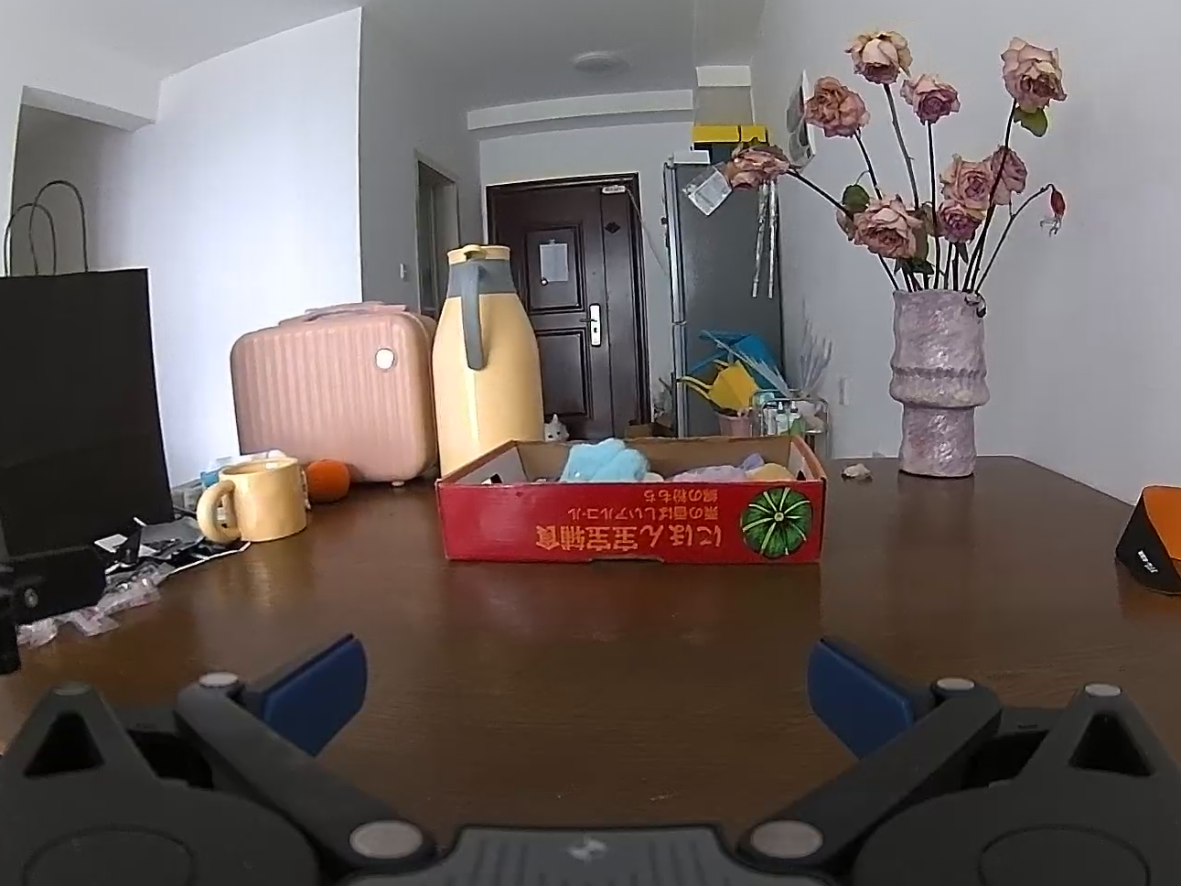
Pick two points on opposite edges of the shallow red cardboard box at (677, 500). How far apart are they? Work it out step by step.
True size ≈ 33.1 cm
Edge pixels: (437, 500), (824, 500)
Size in the image = 824 - 437 = 387 px
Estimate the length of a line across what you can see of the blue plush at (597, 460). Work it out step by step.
True size ≈ 7.5 cm
Edge pixels: (567, 460), (645, 460)
Size in the image = 645 - 567 = 78 px
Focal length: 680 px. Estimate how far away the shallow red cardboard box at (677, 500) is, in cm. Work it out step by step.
Depth = focal length · true size / size in the image = 680 · 33.1 / 387 = 58.2 cm
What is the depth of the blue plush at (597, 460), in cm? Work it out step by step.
Depth = focal length · true size / size in the image = 680 · 7.5 / 78 = 65.4 cm
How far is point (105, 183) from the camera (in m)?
2.994
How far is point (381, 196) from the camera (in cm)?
318.2
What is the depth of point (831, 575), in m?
0.510
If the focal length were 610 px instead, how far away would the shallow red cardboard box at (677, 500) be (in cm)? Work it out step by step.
Depth = focal length · true size / size in the image = 610 · 33.1 / 387 = 52.2 cm
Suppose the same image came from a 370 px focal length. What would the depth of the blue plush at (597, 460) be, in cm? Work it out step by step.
Depth = focal length · true size / size in the image = 370 · 7.5 / 78 = 35.6 cm
